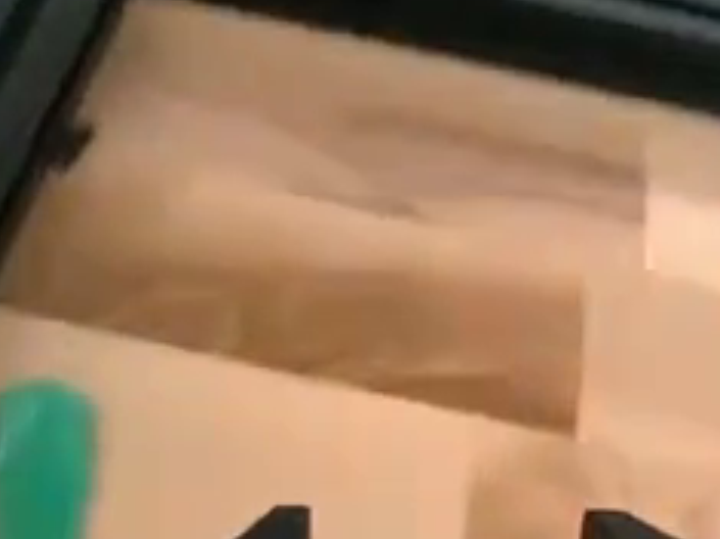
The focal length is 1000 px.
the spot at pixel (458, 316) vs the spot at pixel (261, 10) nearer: the spot at pixel (458, 316)
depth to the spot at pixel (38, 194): 22 cm
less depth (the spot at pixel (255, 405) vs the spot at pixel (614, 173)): the spot at pixel (255, 405)
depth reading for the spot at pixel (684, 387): 22 cm
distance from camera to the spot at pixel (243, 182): 24 cm
